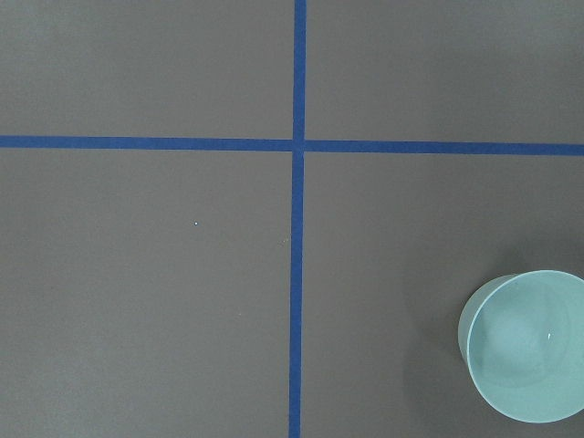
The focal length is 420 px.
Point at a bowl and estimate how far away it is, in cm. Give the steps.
Pixel: (522, 321)
Edges: (521, 274), (521, 420)
Apparent span = 420 − 274 = 146 px
Physical span ≈ 11.9 cm
Depth = focal length × physical span / apparent span = 420 × 11.9 / 146 = 34.2 cm
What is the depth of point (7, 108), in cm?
36.1
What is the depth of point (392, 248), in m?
0.373
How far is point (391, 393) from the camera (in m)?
0.379
